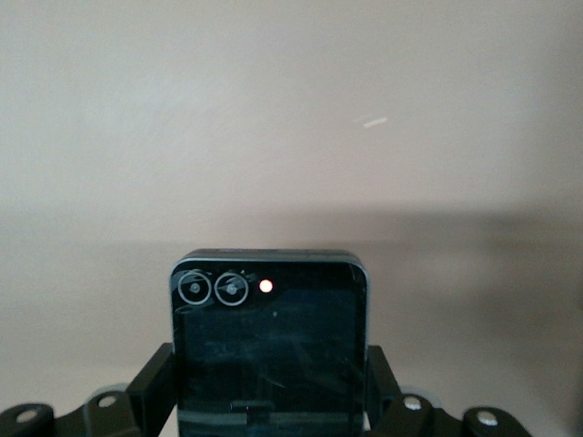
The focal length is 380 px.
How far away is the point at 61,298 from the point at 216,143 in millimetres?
153

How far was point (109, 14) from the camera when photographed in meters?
0.233

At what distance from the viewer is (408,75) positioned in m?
0.232

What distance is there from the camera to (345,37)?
0.755 ft

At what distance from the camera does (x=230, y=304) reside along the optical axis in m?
0.142

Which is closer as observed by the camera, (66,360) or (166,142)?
(166,142)

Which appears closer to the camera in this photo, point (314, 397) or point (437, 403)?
point (314, 397)

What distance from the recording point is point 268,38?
232mm

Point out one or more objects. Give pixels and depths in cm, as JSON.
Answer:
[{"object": "small squarish black phone", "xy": [267, 354], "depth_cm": 14.4}]

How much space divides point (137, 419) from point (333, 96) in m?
0.198

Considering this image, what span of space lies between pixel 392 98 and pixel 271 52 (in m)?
0.080

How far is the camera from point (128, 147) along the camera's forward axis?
0.800 feet

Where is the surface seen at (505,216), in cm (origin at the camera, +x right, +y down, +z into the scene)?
(14.1, -0.2, 24.2)

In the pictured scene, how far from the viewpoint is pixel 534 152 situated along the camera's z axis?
236 millimetres

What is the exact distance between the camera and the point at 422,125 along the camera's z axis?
9.28 inches

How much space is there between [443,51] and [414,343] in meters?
0.192

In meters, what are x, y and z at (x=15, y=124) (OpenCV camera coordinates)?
(-0.178, -0.061, 0.244)

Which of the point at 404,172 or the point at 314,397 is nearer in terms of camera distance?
the point at 314,397
